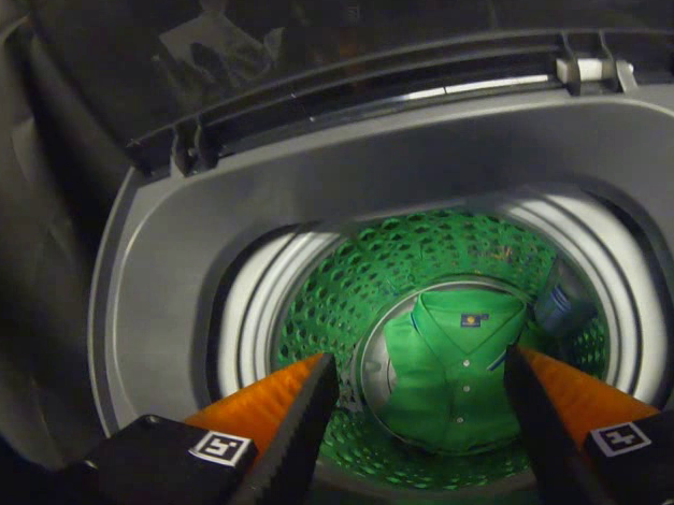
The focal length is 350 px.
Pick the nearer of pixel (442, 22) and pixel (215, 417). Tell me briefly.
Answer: That would be pixel (215, 417).
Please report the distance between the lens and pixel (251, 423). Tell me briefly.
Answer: Pixel (251, 423) sits about 9.9cm away.
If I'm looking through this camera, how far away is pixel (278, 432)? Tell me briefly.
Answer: Depth: 9.5cm.
